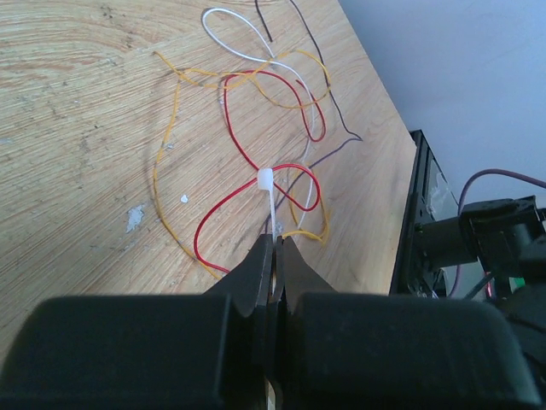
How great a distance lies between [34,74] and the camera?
0.535 ft

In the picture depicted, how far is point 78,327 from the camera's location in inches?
1.27

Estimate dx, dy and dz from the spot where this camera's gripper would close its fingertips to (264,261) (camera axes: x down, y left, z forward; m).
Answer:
(0.000, -0.004, -0.043)

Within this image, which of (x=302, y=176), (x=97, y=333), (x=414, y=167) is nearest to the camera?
(x=97, y=333)

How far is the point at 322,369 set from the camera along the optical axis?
0.030 m

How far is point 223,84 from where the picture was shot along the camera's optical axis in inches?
10.57

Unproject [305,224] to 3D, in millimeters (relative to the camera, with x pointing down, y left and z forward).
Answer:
(16, -29, 296)

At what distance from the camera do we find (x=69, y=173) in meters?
0.162

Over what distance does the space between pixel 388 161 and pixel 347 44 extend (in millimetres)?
192

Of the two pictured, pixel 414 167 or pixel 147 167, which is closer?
pixel 147 167

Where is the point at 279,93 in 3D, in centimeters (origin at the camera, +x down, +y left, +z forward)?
(-11.0, -0.6, 32.7)

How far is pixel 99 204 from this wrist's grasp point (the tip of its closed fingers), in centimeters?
8.6

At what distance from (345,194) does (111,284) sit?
26.4 cm

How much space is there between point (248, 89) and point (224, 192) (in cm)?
10.9

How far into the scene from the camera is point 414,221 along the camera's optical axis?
0.475 metres

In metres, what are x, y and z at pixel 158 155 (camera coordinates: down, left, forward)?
(-0.030, 0.070, 0.203)

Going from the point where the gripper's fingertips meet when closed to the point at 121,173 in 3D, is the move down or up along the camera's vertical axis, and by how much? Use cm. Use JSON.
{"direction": "up", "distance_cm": 3.6}

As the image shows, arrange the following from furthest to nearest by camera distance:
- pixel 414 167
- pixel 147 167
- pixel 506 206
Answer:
pixel 414 167
pixel 506 206
pixel 147 167

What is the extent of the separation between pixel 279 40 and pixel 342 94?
0.123 m

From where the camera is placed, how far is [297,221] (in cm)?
28.7

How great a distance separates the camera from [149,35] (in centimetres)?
22.5

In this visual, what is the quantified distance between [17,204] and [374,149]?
1.386 ft

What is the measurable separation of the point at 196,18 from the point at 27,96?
0.514 feet

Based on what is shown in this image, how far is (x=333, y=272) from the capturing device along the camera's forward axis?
0.307 metres

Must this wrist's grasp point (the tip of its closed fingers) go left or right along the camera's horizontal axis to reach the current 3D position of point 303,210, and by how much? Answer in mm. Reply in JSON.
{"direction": "right", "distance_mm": 33}

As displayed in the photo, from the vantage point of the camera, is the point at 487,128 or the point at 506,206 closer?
the point at 506,206

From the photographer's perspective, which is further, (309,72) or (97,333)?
(309,72)
